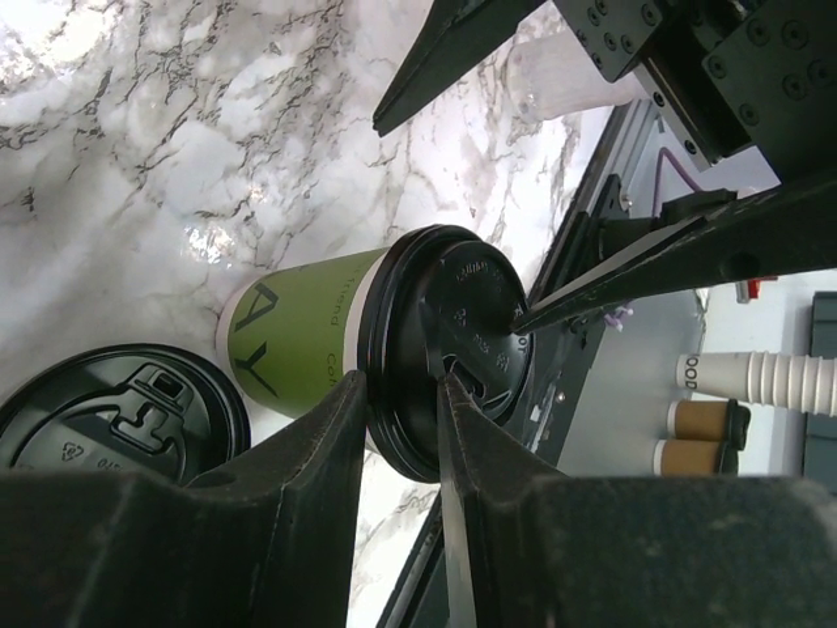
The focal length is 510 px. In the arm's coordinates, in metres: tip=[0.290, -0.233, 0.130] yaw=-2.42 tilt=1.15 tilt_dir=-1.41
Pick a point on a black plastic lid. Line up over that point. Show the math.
Black plastic lid: at (451, 295)
Going straight down, the gripper lands at: (386, 383)
Error right in the picture ≈ 0.022 m
Error up in the picture ≈ 0.027 m
Picture right, in the arm's axes = (cos(yaw), sin(yaw)) = (cos(-2.42), sin(-2.42)) = (-0.751, -0.661)
Picture up, in the arm's axes = (-sin(yaw), cos(yaw)) = (0.661, -0.751)
Move = error right · picture right + error up · picture up = 0.022 · (-0.751, -0.661) + 0.027 · (0.661, -0.751) = (0.001, -0.035) m
New position = tip + move = (0.290, -0.233) + (0.001, -0.035) = (0.291, -0.268) m
Length of the move = √(0.001² + (-0.035)²) = 0.035 m
Already lined up (within 0.02 m)? 0.035 ≥ 0.02, so no
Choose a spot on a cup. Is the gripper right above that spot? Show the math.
Cup: at (423, 308)
Going straight down, the gripper lands at: (386, 383)
Error right in the picture ≈ 0.009 m
Error up in the picture ≈ 0.023 m
Picture right, in the arm's axes = (cos(yaw), sin(yaw)) = (cos(-2.42), sin(-2.42)) = (-0.751, -0.661)
Picture up, in the arm's axes = (-sin(yaw), cos(yaw)) = (0.661, -0.751)
Move = error right · picture right + error up · picture up = 0.009 · (-0.751, -0.661) + 0.023 · (0.661, -0.751) = (0.008, -0.023) m
New position = tip + move = (0.290, -0.233) + (0.008, -0.023) = (0.298, -0.256) m
Length of the move = √(0.008² + (-0.023)²) = 0.024 m
Lined up (within 0.02 m)? 0.024 ≥ 0.02, so no
